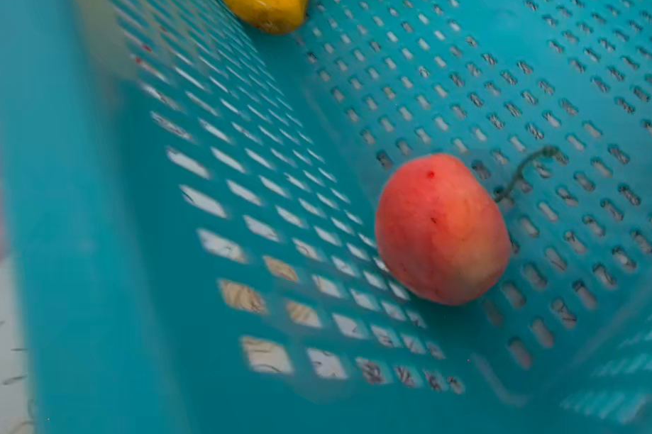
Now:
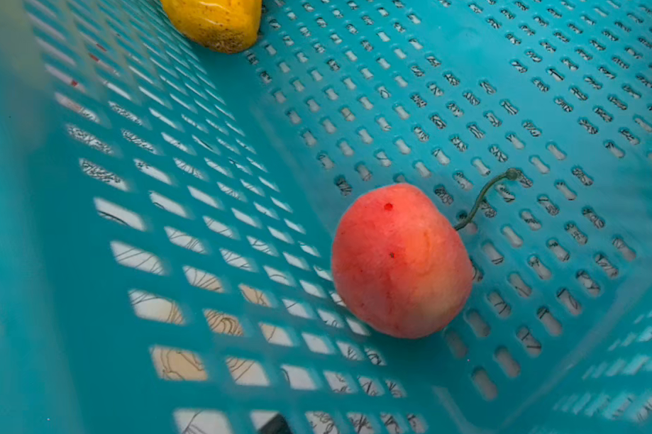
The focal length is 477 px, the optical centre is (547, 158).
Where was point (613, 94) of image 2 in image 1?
[650, 74]
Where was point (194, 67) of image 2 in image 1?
[246, 45]
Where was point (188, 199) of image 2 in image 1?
[246, 159]
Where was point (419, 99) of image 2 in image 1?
[457, 79]
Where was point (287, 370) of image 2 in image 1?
[338, 318]
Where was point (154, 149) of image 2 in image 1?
[215, 112]
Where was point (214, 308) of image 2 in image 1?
[273, 255]
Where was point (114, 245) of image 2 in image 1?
[185, 188]
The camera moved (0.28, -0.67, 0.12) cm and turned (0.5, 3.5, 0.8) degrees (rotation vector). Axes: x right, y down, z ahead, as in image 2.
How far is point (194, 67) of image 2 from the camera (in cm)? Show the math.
In image 1: (246, 45)
Lens distortion: small, but non-square pixels can throw off triangulation
Depth by eye: about 19.8 cm
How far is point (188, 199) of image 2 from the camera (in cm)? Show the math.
In image 1: (246, 159)
Lens distortion: small
With the camera's turn undone = (246, 159) rotated by (-0.5, -3.5, -0.8) degrees = (204, 168)
Parallax in y = 168 - 199 = -31 px
Pixels from centre = 168 - 158 = 10 px
Depth = (focal length * move down - pixels from centre * move ahead) / parallax = (477 * (-0.67) - 10 * 0.12) / (-31) = (-319.59 - 1.2) / (-31) = -320.79 / (-31) = 10.3 cm
